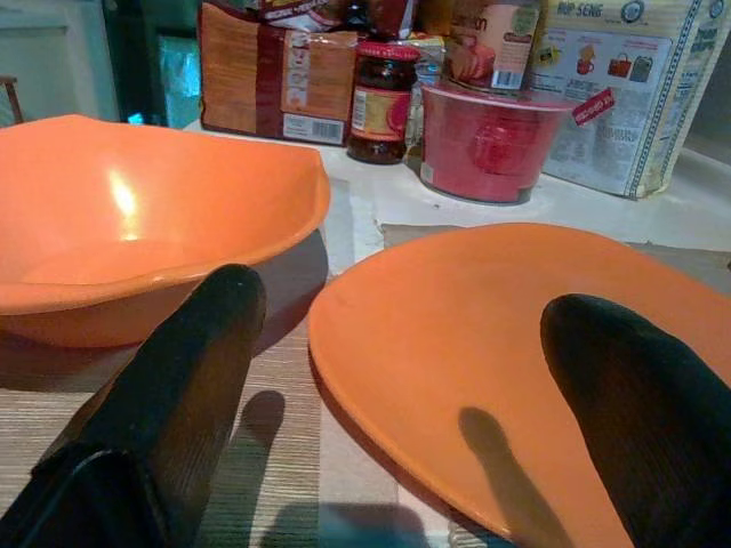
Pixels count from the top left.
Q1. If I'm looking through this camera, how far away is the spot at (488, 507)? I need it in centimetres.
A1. 13

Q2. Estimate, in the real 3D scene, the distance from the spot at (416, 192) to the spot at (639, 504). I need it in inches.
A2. 14

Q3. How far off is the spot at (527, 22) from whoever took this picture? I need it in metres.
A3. 0.37

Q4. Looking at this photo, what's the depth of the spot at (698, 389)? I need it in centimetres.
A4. 6

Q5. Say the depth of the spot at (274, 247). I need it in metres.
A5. 0.15

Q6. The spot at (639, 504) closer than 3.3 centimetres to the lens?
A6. No.

